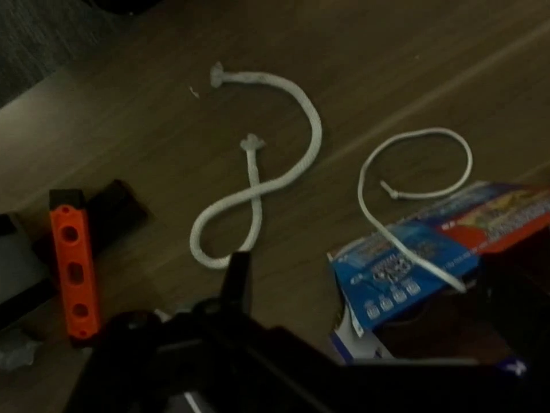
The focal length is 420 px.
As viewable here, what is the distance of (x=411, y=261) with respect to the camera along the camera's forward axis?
1.401ft

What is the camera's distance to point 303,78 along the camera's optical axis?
568mm

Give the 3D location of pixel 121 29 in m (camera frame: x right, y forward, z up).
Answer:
(-0.205, 0.570, 0.237)

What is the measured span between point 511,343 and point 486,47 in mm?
535

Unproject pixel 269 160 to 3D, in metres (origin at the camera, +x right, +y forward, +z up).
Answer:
(-0.007, 0.585, 0.063)

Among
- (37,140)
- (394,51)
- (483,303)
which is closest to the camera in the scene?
(483,303)

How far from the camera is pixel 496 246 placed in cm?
38.0

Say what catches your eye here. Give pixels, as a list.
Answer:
- thick rope (313, 126)

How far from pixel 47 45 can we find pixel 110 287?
97.6 centimetres

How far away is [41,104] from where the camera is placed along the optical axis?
59.0 cm

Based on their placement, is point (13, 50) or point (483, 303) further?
point (13, 50)

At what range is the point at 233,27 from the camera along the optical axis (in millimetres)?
566

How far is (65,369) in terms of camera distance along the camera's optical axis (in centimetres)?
64.6

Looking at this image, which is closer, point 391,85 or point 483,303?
point 483,303

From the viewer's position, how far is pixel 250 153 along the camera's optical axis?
579mm

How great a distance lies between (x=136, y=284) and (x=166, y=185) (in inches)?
6.04

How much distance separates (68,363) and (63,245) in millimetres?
196

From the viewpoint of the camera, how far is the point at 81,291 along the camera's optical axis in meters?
0.600
